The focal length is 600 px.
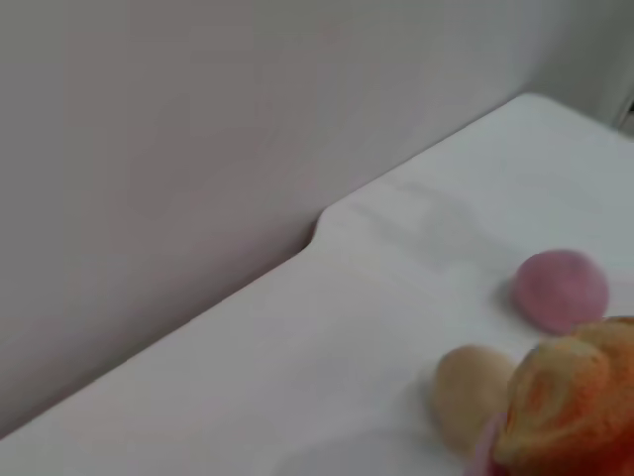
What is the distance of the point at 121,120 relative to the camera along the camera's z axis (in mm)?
304

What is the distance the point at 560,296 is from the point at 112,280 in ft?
1.015

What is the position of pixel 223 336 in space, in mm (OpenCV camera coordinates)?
(-57, 63, 393)

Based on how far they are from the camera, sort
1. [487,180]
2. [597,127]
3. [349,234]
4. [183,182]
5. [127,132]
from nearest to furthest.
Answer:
[127,132] < [183,182] < [349,234] < [487,180] < [597,127]

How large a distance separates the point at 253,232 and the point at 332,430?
0.536ft

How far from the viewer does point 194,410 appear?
352mm

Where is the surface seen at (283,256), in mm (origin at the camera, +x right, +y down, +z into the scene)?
(-22, 13, 504)

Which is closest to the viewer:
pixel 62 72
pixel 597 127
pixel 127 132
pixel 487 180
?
pixel 62 72

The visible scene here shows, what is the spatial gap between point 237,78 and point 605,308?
0.304m

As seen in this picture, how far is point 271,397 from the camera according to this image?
1.198 ft

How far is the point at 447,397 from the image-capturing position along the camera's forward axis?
0.357 meters

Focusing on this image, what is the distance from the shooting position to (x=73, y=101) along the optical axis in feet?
0.913

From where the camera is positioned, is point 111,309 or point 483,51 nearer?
point 111,309

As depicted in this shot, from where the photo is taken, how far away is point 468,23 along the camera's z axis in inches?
20.51

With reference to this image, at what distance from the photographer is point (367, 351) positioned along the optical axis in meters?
0.401

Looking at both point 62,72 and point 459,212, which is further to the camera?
point 459,212

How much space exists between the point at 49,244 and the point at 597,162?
0.534 metres

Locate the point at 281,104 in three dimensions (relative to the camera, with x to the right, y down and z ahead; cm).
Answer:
(-1.8, -8.8, 39.3)

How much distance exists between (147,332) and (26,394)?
0.084m

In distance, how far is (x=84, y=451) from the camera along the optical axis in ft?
1.065

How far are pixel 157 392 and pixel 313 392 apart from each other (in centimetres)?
9.3

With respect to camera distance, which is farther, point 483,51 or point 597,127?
point 597,127

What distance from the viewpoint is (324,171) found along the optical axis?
48.2 centimetres
